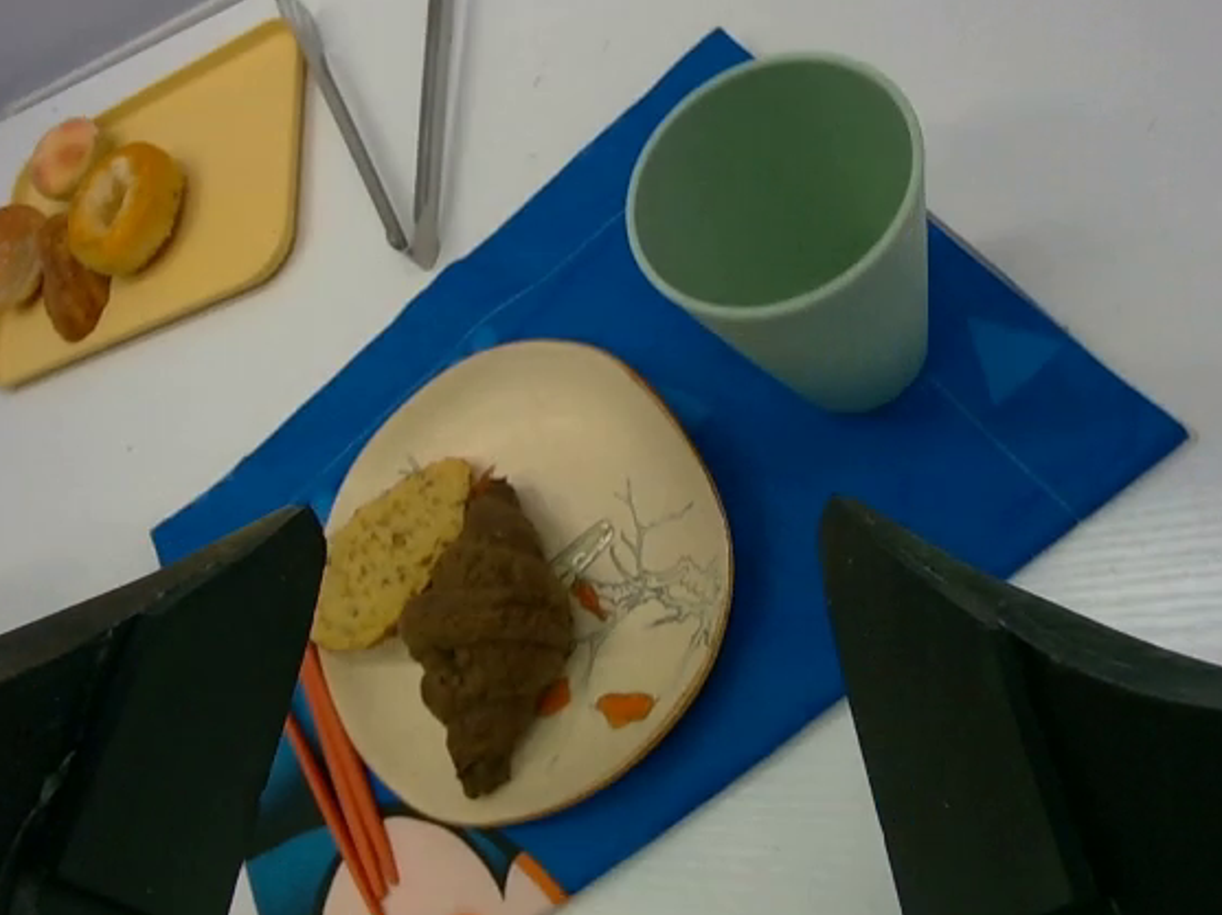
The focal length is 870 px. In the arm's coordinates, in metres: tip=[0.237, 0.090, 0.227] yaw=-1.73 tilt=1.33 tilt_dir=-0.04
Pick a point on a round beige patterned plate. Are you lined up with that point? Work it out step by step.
Round beige patterned plate: pixel (567, 424)
Spot straight below the gripper: (839, 667)
Error right in the image ≈ -0.104 m
Error up in the image ≈ 0.111 m
Image right, in the arm's axes = (cos(yaw), sin(yaw)) = (cos(-1.73), sin(-1.73)) = (-0.159, -0.987)
Image up, in the arm's axes = (-sin(yaw), cos(yaw)) = (0.987, -0.159)
Move = error right × image right + error up × image up = -0.104 × (-0.159, -0.987) + 0.111 × (0.987, -0.159) = (0.126, 0.085) m
New position = tip + move = (0.237, 0.090) + (0.126, 0.085) = (0.363, 0.175) m
Distance to move = √(0.126² + 0.085²) = 0.152 m
Lined up (within 0.02 m)? 0.152 ≥ 0.02, so no
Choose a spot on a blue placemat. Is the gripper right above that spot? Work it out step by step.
Blue placemat: pixel (1016, 435)
Spot straight below the gripper: (839, 667)
Error right in the image ≈ 0.075 m
Error up in the image ≈ 0.076 m
Image right, in the arm's axes = (cos(yaw), sin(yaw)) = (cos(-1.73), sin(-1.73)) = (-0.159, -0.987)
Image up, in the arm's axes = (-sin(yaw), cos(yaw)) = (0.987, -0.159)
Move = error right × image right + error up × image up = 0.075 × (-0.159, -0.987) + 0.076 × (0.987, -0.159) = (0.063, -0.086) m
New position = tip + move = (0.237, 0.090) + (0.063, -0.086) = (0.300, 0.004) m
Distance to move = √(0.063² + (-0.086)²) = 0.107 m
Lined up (within 0.02 m)? 0.107 ≥ 0.02, so no
